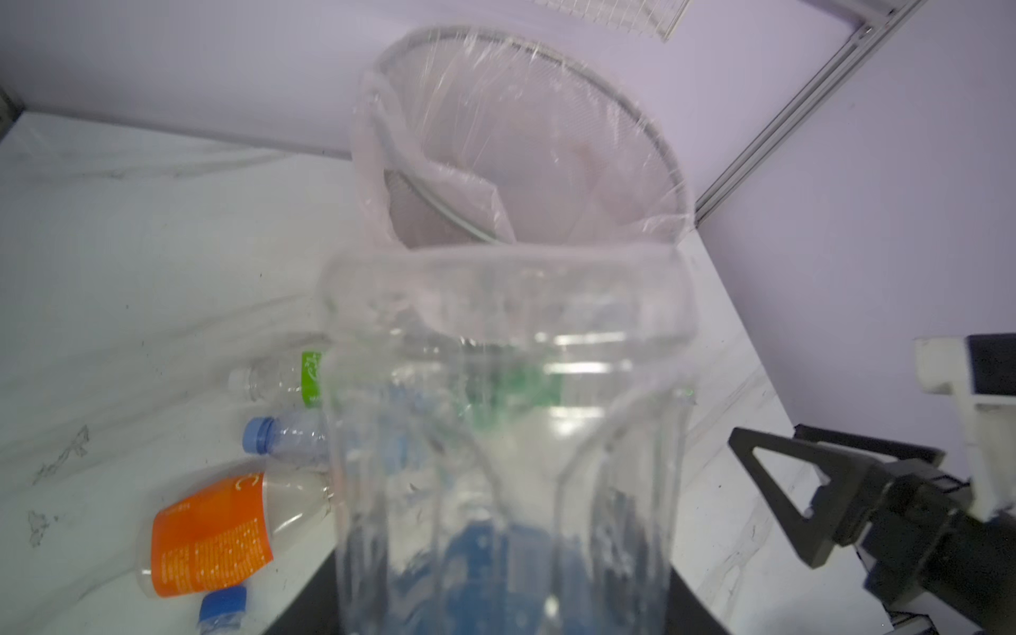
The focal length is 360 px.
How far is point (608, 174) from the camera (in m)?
0.373
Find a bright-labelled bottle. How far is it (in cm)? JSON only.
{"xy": [220, 534], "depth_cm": 28.8}
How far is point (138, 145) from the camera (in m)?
0.485
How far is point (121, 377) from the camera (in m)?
0.358
